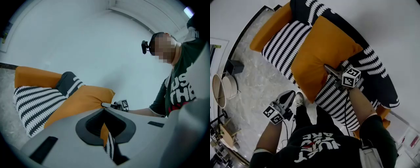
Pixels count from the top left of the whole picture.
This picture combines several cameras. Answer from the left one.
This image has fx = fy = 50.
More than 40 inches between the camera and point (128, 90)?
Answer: no
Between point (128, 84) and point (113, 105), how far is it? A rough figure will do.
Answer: That's roughly 21 inches.
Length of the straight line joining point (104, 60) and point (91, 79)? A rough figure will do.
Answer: approx 13 inches
